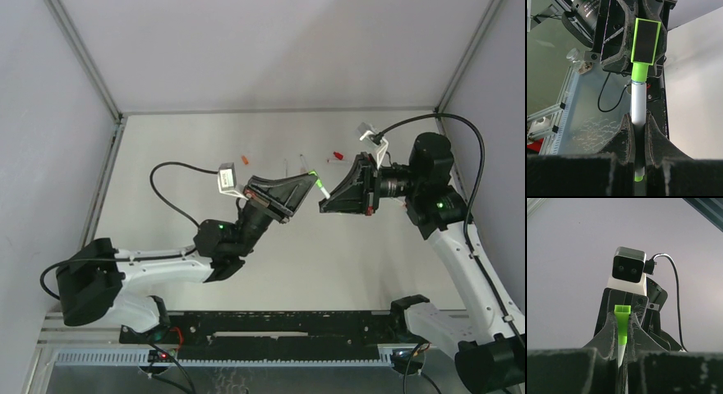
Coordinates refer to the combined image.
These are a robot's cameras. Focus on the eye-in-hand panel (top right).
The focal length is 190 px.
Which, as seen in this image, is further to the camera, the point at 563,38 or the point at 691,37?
the point at 563,38

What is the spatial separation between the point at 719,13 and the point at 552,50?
119.9 cm

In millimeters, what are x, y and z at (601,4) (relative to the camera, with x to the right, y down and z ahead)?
(-29, -115, 232)

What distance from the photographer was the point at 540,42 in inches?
55.60

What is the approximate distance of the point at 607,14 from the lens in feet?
0.741

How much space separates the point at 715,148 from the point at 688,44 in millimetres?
396

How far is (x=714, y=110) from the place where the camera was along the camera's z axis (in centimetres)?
47.4

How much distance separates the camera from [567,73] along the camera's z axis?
1108mm

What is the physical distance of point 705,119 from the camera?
0.476 m

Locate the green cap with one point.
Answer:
[645,40]

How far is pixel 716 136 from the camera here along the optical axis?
1.433ft

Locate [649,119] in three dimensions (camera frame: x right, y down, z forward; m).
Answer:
(0.016, 0.015, 0.124)

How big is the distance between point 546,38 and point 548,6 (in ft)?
2.018

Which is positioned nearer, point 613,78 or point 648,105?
point 648,105

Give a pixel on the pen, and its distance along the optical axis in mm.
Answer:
(638, 100), 111 mm

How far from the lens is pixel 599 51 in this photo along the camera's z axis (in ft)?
0.631

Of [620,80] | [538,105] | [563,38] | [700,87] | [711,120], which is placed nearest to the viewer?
[711,120]

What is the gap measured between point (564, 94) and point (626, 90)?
1.335 feet

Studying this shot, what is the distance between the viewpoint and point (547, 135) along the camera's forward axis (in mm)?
855
